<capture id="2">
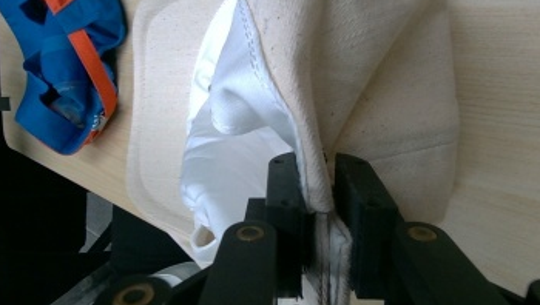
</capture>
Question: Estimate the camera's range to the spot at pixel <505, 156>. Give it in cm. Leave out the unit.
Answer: 15.0

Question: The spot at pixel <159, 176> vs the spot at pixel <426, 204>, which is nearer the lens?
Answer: spot at pixel <426, 204>

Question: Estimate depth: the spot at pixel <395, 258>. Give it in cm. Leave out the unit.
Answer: 6.9

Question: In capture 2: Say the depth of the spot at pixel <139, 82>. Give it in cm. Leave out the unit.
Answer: 29.5

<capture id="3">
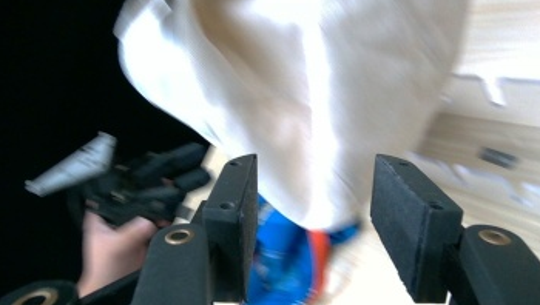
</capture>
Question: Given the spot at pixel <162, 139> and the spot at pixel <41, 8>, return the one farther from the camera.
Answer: spot at pixel <162, 139>

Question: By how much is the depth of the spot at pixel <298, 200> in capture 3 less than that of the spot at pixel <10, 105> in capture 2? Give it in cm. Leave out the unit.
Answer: 33.0

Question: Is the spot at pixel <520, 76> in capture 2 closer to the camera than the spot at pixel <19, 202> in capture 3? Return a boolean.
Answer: true

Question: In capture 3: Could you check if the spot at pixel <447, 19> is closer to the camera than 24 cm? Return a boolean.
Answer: true

